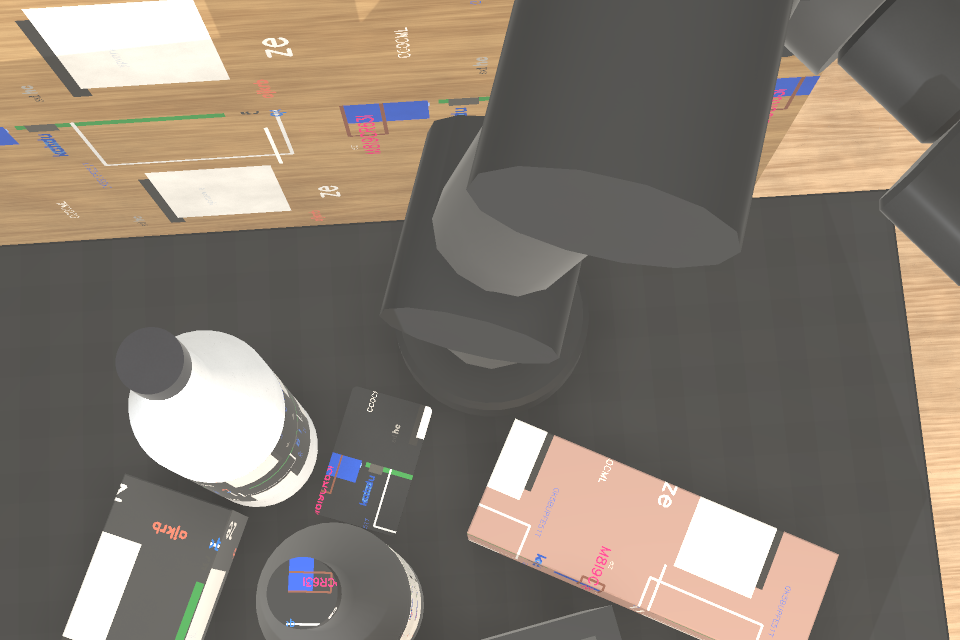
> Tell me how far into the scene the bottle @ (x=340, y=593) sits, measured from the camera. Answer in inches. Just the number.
23.9
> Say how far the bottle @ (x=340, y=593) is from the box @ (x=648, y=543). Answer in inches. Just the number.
10.7
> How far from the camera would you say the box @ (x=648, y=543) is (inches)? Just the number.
32.5
